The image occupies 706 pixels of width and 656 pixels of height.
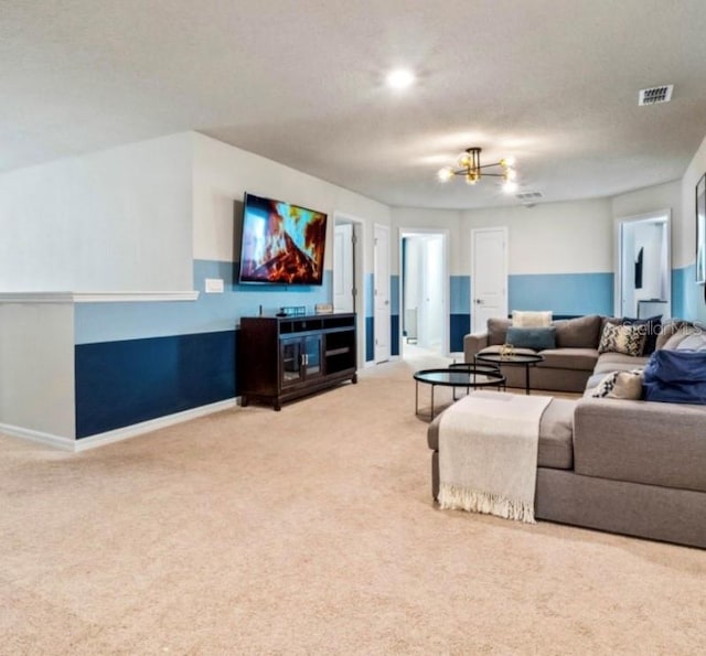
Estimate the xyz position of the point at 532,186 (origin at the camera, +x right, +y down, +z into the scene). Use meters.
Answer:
(2.41, -1.90, 6.79)

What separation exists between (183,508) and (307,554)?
0.82m

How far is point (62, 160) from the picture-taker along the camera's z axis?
5.39 m

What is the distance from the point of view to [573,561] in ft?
6.66

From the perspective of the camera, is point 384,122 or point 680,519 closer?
point 680,519

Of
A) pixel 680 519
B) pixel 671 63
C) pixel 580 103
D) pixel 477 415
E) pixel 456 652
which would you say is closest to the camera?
pixel 456 652

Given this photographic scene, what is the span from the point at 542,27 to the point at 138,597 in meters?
3.27

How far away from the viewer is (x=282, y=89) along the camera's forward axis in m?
3.52

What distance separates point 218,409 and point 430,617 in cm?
344

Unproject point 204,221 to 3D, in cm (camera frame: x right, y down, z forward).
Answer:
(-134, -97, 457)

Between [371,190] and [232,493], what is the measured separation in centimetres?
513

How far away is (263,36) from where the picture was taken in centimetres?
280

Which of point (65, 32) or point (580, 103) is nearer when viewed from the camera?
point (65, 32)

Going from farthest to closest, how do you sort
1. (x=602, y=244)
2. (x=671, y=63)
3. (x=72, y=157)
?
1. (x=602, y=244)
2. (x=72, y=157)
3. (x=671, y=63)

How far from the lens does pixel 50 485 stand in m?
2.91

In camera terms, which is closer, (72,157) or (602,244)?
(72,157)

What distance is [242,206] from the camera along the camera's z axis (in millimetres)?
4969

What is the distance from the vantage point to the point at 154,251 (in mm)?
4656

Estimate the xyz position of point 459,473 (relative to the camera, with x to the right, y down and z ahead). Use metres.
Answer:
(0.53, 0.72, 2.50)

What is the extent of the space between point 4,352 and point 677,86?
5.35 m

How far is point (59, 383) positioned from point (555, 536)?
3.37 meters

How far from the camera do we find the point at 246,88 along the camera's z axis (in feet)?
11.5

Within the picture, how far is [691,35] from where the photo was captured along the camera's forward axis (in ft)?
9.23
